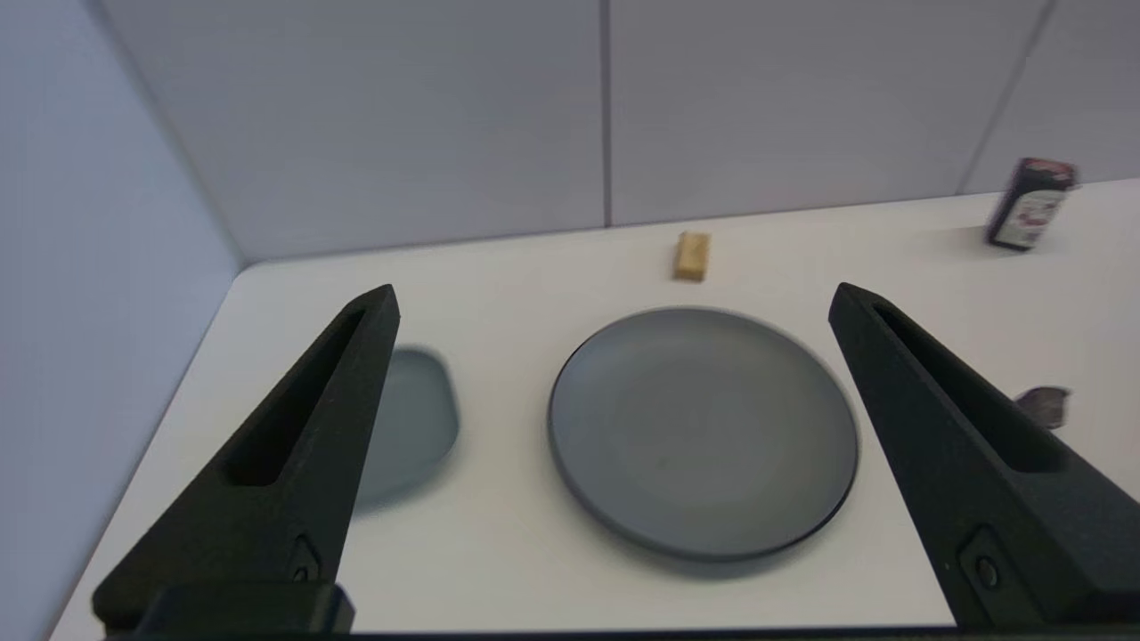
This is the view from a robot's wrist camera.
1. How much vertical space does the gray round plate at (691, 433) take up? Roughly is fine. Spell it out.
two centimetres
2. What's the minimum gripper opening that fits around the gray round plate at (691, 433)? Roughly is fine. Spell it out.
twenty-two centimetres
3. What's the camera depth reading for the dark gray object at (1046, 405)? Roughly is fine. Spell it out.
forty-one centimetres
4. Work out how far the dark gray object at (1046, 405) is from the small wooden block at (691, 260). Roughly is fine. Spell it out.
thirty centimetres
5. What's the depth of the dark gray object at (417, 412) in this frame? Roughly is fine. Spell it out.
forty-six centimetres
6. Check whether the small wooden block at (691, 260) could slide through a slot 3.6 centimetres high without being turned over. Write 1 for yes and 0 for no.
1
